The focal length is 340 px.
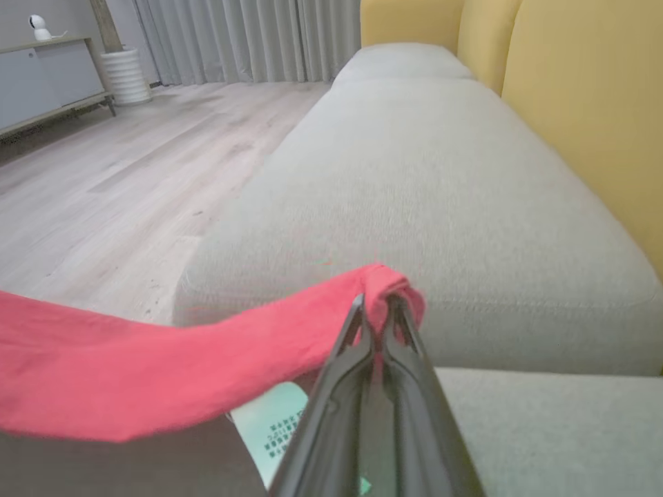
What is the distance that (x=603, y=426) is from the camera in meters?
0.17

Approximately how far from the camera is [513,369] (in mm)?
301

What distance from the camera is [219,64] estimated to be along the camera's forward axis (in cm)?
338.9

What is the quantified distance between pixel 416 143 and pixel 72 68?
2.59 meters

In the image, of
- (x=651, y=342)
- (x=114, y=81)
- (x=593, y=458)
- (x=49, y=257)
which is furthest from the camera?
(x=114, y=81)

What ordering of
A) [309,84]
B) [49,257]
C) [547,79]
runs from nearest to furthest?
1. [547,79]
2. [49,257]
3. [309,84]

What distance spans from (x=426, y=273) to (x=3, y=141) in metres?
2.88

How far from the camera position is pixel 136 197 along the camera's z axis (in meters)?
1.42

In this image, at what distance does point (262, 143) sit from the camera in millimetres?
1856

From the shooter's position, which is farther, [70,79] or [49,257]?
[70,79]

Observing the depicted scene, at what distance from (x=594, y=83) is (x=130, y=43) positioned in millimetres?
3704

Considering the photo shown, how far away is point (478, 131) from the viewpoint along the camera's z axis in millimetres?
619

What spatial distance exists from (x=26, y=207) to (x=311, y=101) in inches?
70.46

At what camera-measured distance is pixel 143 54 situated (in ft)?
11.03

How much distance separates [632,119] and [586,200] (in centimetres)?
13.8

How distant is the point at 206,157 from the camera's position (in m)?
1.73

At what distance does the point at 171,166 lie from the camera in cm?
166.9

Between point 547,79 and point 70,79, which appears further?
point 70,79

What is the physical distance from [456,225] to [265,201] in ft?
0.81

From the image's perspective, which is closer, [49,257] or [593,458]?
[593,458]

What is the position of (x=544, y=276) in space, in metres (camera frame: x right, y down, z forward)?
(0.206, 0.026, 0.306)

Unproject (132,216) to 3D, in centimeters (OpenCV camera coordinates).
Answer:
(-68.9, -10.9, 128.3)

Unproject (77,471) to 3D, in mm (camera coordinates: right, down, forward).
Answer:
(-131, 115, 177)
